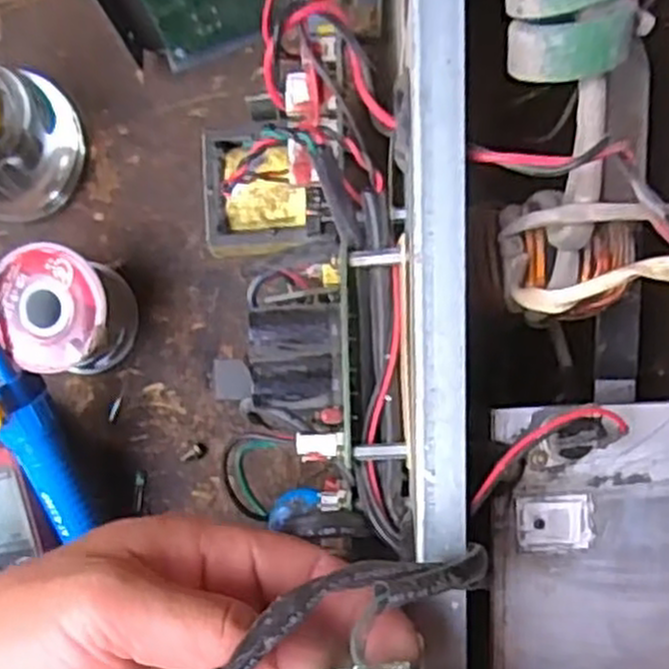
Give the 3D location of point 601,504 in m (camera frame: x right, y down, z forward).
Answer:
(0.096, 0.064, 0.288)

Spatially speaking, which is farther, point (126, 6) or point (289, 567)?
point (126, 6)

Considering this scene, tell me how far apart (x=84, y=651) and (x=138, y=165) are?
1.077ft

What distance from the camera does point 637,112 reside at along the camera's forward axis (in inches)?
16.20

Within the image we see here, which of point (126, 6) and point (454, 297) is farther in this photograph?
point (126, 6)

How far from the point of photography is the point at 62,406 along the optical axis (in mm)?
444

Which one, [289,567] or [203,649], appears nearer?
[203,649]

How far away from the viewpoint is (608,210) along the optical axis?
280mm

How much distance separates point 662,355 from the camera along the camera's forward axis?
439 mm

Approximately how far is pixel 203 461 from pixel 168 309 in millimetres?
91

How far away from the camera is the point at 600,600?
286 millimetres

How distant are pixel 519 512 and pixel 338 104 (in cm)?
15.6

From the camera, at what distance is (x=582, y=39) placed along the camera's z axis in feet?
0.871

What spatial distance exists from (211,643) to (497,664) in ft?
0.461

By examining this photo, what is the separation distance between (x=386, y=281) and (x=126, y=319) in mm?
227

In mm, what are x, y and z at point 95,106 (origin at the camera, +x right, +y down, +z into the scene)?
(-139, -125, 462)

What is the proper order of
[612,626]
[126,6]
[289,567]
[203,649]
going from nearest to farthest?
[203,649], [289,567], [612,626], [126,6]

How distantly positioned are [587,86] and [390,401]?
116 millimetres

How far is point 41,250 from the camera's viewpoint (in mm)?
395

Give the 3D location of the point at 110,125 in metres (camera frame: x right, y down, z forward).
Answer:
(-0.130, -0.115, 0.461)

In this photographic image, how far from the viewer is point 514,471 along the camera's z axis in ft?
0.942

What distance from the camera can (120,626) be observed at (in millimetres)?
185

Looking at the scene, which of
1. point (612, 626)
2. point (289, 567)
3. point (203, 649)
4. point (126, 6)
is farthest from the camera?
point (126, 6)
